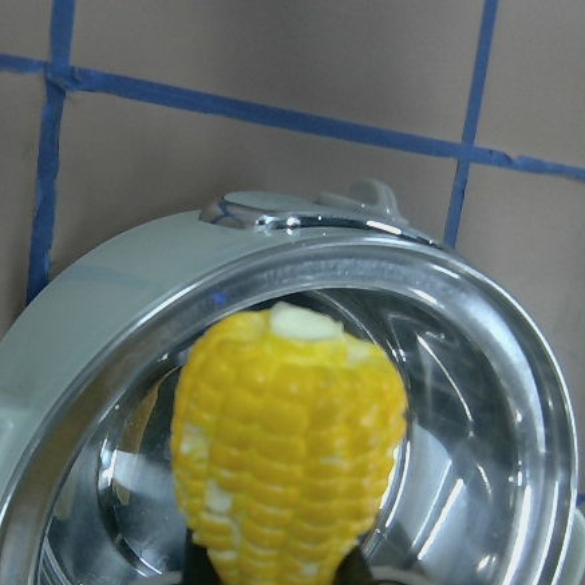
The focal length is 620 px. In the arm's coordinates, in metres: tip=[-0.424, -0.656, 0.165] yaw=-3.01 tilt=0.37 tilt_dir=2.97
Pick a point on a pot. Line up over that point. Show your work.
Pot: pixel (72, 403)
Where the gripper would land: (264, 545)
Error right in the picture ≈ -0.041 m
Error up in the picture ≈ 0.032 m
Picture right, in the arm's axes = (cos(yaw), sin(yaw)) = (cos(-3.01), sin(-3.01)) = (-0.991, -0.131)
Picture up, in the arm's axes = (-sin(yaw), cos(yaw)) = (0.131, -0.991)
Move = error right × picture right + error up × picture up = -0.041 × (-0.991, -0.131) + 0.032 × (0.131, -0.991) = (0.045, -0.026) m
Goal = tip + move = (-0.424, -0.656) + (0.045, -0.026) = (-0.379, -0.682) m
Length of the move = √(0.045² + (-0.026)²) = 0.052 m
Lined up to begin with (within 0.02 m)? 0.052 ≥ 0.02, so no
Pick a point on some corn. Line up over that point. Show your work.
Corn: pixel (292, 443)
Where the gripper would land: (264, 545)
Error right in the picture ≈ -0.008 m (as if seen from straight overhead; perspective puts the point's pixel right of the landing spot)
Error up in the picture ≈ 0.042 m
Picture right, in the arm's axes = (cos(yaw), sin(yaw)) = (cos(-3.01), sin(-3.01)) = (-0.991, -0.131)
Picture up, in the arm's axes = (-sin(yaw), cos(yaw)) = (0.131, -0.991)
Move = error right × picture right + error up × picture up = -0.008 × (-0.991, -0.131) + 0.042 × (0.131, -0.991) = (0.013, -0.041) m
Goal = tip + move = (-0.424, -0.656) + (0.013, -0.041) = (-0.411, -0.697) m
Length of the move = √(0.013² + (-0.041)²) = 0.043 m
Lined up to begin with (within 0.02 m)? 0.043 ≥ 0.02, so no
